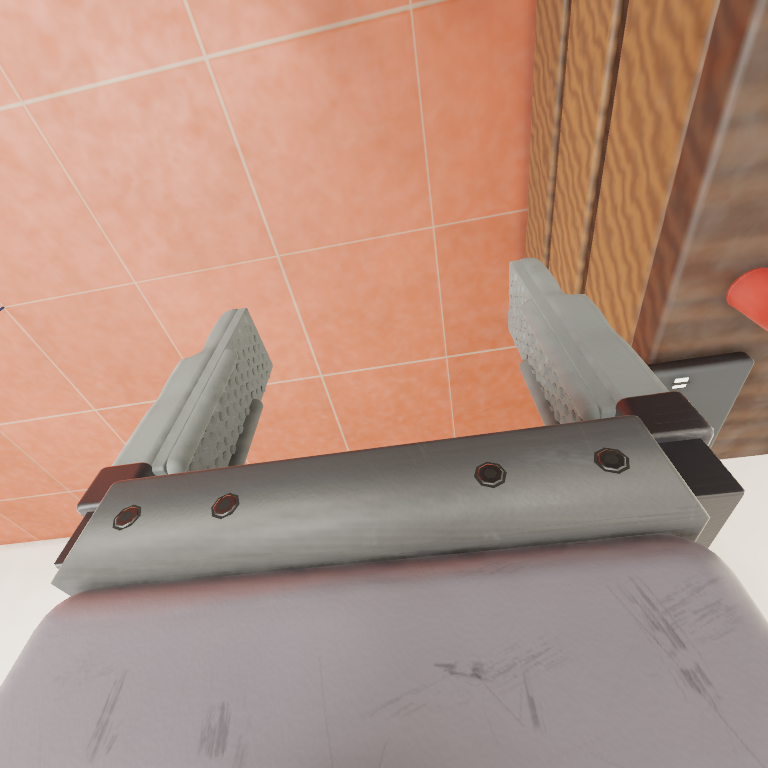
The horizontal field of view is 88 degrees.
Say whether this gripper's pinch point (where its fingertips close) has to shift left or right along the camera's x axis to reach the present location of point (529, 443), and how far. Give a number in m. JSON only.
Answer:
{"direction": "right", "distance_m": 0.025}

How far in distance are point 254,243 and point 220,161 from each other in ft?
0.77

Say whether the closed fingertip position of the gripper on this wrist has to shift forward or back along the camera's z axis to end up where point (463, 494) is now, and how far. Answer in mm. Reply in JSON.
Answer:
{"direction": "back", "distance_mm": 92}

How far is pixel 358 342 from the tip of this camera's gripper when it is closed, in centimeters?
135.2

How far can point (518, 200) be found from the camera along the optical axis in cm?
117.8

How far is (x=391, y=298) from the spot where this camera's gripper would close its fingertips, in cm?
125.7

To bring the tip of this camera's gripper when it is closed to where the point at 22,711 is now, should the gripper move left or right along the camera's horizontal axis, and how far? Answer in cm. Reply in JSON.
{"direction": "left", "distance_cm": 4.1}

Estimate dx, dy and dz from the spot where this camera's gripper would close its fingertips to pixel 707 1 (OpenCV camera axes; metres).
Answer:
(0.345, -0.381, 0.272)

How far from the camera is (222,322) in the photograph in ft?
0.46

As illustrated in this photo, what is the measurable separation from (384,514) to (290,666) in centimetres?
2.2

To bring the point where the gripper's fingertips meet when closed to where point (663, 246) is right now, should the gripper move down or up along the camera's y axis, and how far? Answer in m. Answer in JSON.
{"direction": "up", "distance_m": 0.153}

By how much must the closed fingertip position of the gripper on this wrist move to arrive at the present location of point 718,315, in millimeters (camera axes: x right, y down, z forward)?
(452, -67, 387)

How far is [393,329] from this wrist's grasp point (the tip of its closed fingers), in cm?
132.0

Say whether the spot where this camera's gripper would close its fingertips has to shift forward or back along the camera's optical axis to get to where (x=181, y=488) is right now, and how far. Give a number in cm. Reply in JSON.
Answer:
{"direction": "back", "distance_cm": 8.1}

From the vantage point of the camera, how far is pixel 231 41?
946 millimetres

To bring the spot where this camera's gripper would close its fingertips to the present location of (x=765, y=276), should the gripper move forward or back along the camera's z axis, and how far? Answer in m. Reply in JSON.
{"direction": "forward", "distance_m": 0.330}

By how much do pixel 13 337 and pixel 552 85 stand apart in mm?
1886

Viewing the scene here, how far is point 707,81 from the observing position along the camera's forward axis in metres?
0.41

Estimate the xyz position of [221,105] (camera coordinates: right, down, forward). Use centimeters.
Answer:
(-41.7, -71.6, 102.5)

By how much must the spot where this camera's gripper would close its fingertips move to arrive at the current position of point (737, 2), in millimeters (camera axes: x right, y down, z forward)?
(321, -320, 210)
